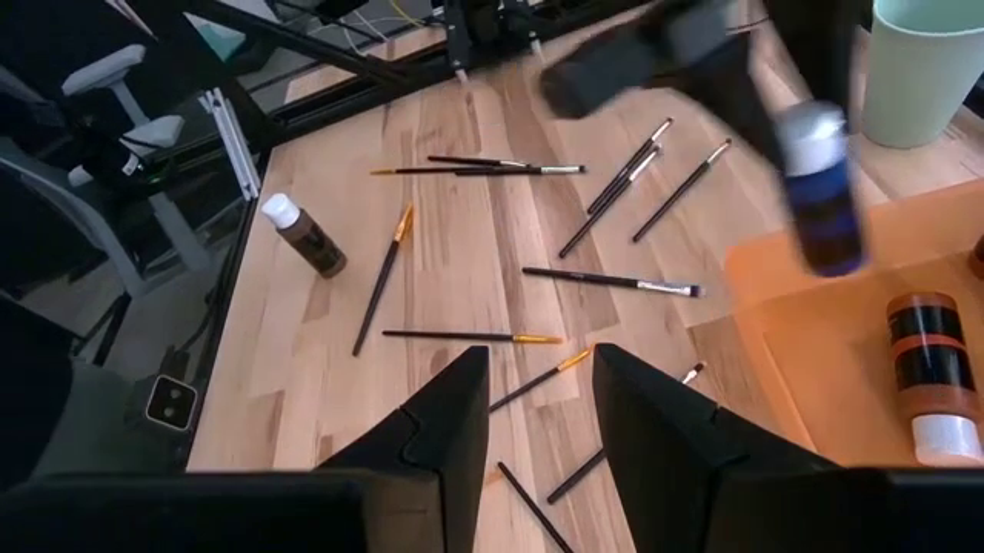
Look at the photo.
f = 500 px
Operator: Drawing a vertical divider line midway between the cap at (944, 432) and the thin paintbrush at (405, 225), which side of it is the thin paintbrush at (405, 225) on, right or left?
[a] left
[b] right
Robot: a
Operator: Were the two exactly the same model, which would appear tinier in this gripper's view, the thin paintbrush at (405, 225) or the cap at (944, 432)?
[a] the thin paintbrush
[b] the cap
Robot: a
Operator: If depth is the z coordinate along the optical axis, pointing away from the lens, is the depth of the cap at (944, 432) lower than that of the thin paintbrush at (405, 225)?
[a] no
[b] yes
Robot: b
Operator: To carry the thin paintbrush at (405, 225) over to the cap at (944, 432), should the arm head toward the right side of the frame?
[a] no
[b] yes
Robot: b
